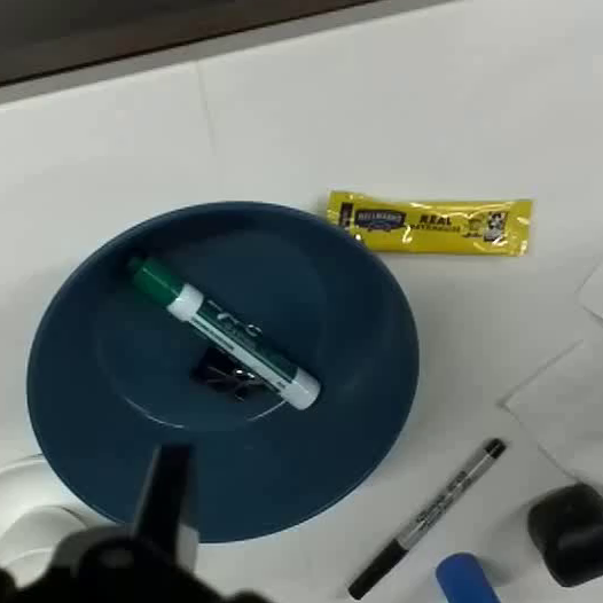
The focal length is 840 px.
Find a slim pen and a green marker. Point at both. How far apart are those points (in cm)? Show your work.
Slim pen: at (429, 519), depth ~ 51.5 cm
Green marker: at (240, 339), depth ~ 41.6 cm
Difference in the image plane ~ 15.6 cm
Depth difference = 51.5 - 41.6 = 9.9 cm
Total distance = sqrt(difference in the image plane**2 + depth difference**2) = sqrt(15.6**2 + 9.9**2) = 18.5 cm
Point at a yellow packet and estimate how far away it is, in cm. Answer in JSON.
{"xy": [446, 227], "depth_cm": 42.2}
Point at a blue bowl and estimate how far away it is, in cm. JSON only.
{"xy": [274, 461], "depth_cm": 43.9}
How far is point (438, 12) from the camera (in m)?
0.38
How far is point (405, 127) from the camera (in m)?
0.40
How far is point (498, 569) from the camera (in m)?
0.56
